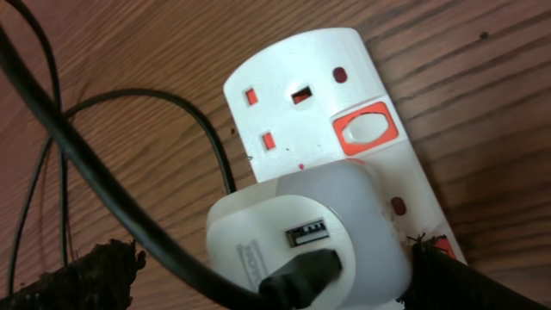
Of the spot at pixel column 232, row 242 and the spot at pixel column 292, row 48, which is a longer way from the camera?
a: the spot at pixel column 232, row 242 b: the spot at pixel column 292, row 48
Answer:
b
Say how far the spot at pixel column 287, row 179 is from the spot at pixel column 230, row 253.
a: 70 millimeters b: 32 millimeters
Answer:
b
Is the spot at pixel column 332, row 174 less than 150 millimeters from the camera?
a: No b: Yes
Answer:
b
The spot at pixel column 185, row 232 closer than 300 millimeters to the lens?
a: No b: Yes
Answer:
b
